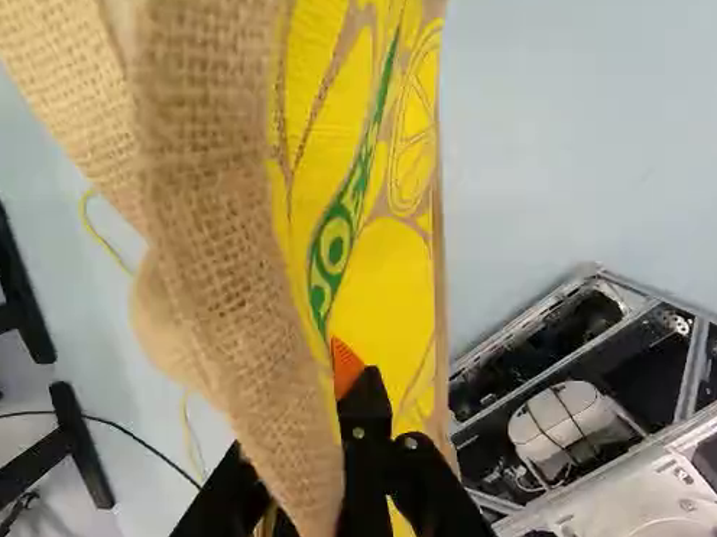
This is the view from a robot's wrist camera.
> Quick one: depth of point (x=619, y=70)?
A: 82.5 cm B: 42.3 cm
A: 82.5 cm
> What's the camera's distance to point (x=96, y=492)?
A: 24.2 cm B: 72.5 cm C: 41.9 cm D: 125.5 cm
D: 125.5 cm
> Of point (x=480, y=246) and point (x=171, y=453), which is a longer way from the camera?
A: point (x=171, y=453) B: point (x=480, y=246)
A: point (x=171, y=453)
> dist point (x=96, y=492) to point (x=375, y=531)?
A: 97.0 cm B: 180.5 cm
B: 180.5 cm
